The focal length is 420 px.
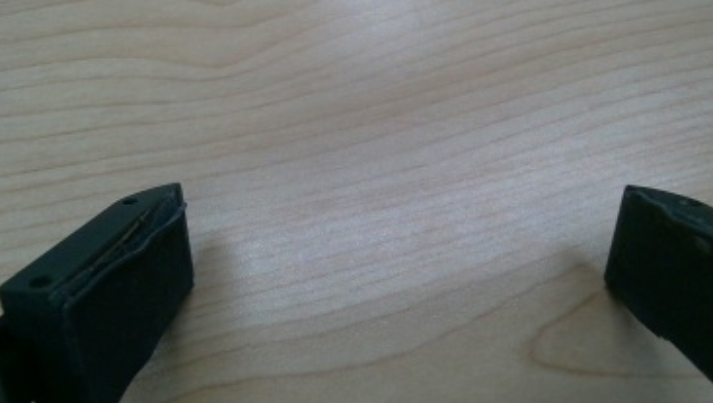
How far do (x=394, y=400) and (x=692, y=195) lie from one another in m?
0.091

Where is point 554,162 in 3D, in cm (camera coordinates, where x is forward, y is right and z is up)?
(11.1, 5.2, 1.0)

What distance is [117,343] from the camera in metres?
0.063

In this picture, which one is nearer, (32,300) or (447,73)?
(32,300)

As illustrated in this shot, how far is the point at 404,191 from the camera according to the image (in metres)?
0.108

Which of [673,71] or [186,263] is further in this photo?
[673,71]

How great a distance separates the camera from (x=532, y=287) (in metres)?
0.098

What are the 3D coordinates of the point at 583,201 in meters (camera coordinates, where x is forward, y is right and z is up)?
(0.107, 0.057, 0.000)

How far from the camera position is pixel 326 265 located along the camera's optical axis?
0.101 m

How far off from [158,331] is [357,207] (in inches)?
2.05

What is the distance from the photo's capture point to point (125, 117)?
11.6cm

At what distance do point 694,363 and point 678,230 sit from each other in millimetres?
22

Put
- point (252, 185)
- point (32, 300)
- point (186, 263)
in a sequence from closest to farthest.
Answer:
point (32, 300) → point (186, 263) → point (252, 185)

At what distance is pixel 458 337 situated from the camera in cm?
9.4

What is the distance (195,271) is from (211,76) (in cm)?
5.7

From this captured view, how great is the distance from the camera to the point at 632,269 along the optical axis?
8.0 centimetres

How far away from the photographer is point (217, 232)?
0.104m

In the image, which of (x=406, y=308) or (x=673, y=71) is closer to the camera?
(x=406, y=308)

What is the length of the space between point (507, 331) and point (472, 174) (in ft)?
0.129

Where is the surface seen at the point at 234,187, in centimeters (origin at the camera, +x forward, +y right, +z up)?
(10.8, -3.1, 0.4)

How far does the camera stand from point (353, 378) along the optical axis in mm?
91

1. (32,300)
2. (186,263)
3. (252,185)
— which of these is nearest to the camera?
(32,300)

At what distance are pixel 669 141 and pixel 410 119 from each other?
0.070 meters
